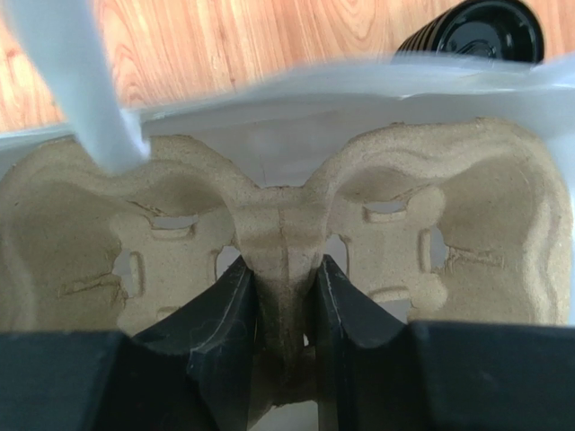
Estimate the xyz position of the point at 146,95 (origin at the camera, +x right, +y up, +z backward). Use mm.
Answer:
(-116, 99, -316)

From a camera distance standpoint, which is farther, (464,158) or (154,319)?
(154,319)

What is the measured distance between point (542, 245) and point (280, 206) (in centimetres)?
9.6

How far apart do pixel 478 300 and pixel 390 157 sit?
0.079 metres

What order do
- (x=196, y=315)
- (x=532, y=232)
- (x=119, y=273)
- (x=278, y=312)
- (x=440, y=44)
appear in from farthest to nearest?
1. (x=440, y=44)
2. (x=119, y=273)
3. (x=532, y=232)
4. (x=278, y=312)
5. (x=196, y=315)

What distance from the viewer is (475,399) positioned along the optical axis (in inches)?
1.18

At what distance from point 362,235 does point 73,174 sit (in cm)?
11.1

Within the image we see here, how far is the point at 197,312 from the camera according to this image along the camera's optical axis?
0.281 ft

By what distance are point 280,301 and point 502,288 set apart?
0.301ft

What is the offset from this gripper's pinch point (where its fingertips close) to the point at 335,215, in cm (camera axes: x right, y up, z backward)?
(2.2, 1.7, -1.0)

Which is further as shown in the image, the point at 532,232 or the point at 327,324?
the point at 532,232

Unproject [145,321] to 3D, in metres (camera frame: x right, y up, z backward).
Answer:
(-0.059, -0.044, -0.160)

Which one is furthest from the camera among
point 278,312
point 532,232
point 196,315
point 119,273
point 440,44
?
point 440,44

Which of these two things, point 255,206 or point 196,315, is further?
point 255,206

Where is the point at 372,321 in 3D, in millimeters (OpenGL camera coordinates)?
(17, -22, -79)

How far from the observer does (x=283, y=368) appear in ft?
0.385

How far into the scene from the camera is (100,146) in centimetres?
11.9

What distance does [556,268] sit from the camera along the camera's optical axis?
139 millimetres

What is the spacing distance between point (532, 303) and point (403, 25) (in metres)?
0.306

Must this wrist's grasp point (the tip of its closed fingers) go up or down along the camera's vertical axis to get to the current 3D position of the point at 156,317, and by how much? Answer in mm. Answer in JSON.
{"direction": "down", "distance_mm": 26}

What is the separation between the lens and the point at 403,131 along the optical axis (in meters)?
0.120

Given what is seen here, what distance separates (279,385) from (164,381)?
78 millimetres

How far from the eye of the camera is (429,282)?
0.562 feet

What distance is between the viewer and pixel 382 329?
0.243ft

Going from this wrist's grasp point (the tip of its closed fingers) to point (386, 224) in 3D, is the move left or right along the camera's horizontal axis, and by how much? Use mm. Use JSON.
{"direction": "right", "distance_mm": 45}

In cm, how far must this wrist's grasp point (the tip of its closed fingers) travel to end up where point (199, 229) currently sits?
3.5

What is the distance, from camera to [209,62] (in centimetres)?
32.5
